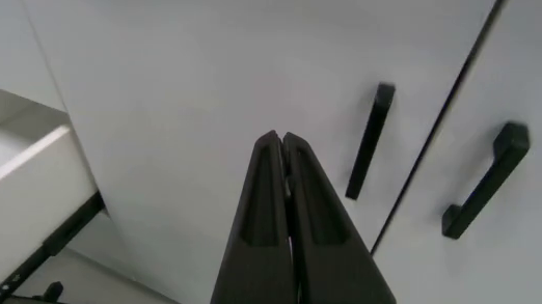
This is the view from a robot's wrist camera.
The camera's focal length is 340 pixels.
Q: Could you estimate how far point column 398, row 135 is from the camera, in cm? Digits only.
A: 25.4
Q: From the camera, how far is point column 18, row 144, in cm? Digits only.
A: 60.6
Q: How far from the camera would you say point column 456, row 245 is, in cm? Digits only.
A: 30.3
